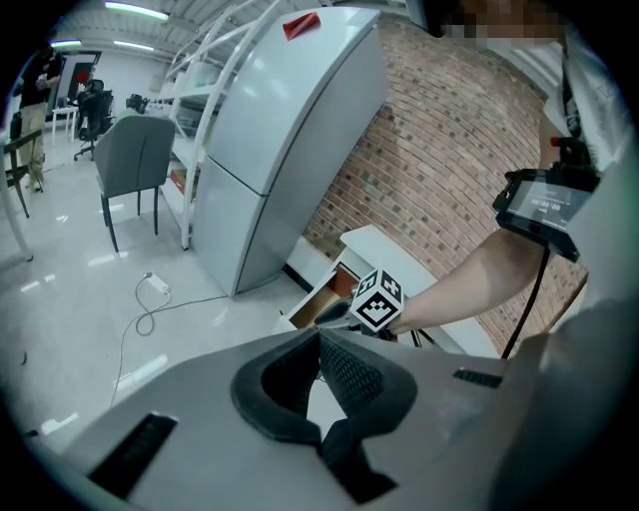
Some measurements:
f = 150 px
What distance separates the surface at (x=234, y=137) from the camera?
479 millimeters.

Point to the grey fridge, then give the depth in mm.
(x=289, y=129), 381 millimeters

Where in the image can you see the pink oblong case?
This photo doesn't show any pink oblong case.

